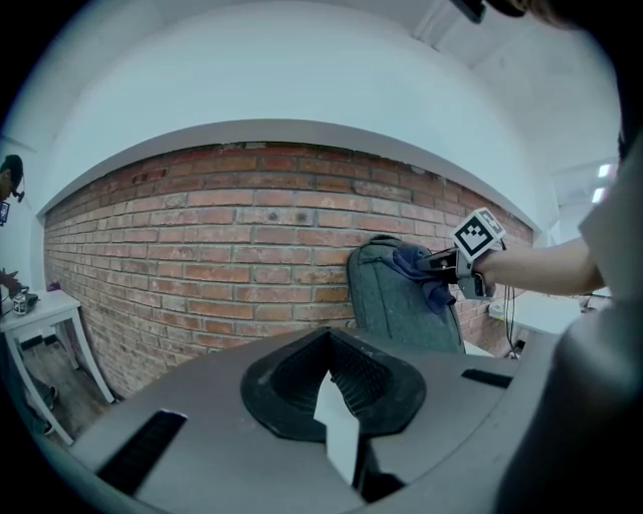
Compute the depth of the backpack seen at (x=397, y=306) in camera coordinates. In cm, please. 27.3
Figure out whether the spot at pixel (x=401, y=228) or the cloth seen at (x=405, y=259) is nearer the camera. cloth seen at (x=405, y=259)
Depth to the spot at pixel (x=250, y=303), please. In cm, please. 42.0
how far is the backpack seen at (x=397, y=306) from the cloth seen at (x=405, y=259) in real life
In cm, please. 12.8
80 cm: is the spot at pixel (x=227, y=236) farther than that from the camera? no
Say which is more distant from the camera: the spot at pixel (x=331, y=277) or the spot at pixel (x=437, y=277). spot at pixel (x=331, y=277)
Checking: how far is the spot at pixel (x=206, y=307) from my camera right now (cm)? 39.6
